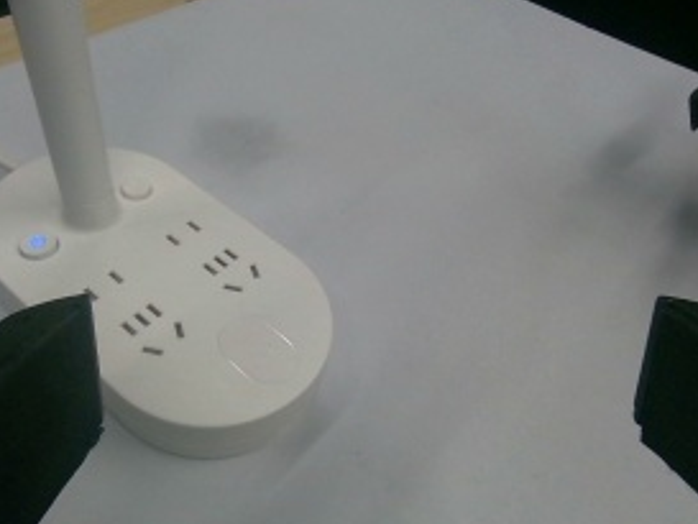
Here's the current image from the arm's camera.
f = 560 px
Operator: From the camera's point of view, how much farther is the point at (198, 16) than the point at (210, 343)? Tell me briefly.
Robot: By about 0.228 m.
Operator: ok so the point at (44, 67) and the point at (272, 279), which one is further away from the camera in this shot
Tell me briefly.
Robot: It would be the point at (272, 279).
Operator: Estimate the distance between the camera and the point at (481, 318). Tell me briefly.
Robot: Close to 0.294 m.
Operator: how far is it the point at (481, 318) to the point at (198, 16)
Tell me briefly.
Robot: Roughly 0.333 m.
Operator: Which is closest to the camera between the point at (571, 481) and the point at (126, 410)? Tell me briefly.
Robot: Should be the point at (126, 410).
